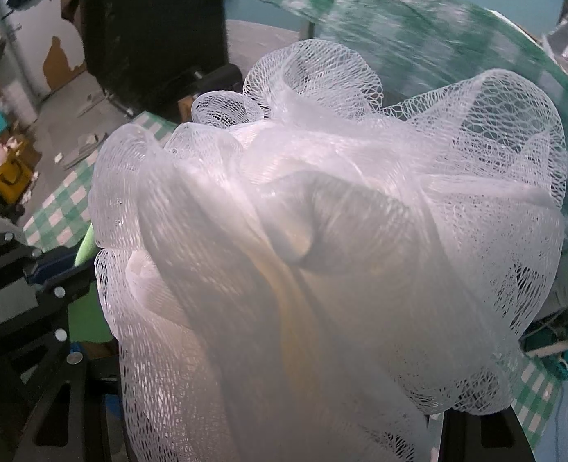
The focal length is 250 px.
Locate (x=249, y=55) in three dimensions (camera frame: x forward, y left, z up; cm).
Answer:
(87.3, 13.8, 73.9)

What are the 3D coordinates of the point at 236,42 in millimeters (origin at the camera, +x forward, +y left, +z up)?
(841, 192, 799)

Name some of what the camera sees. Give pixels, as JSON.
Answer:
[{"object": "white mesh bath pouf", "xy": [306, 254]}]

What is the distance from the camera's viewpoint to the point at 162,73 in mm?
851

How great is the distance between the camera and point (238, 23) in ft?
2.48

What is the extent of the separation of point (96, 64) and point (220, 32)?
1.884 ft

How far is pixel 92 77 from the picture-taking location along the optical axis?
1063 mm

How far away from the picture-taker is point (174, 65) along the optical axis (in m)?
0.87

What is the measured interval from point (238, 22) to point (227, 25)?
0.219 ft

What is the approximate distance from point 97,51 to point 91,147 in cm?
43.5

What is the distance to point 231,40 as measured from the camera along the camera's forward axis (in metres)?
0.84

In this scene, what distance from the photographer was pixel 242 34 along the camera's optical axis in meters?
0.80

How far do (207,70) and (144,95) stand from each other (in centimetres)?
30.2

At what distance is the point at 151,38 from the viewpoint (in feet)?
2.19

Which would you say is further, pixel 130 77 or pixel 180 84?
pixel 180 84

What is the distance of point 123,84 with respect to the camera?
73.4 cm

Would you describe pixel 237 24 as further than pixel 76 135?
No
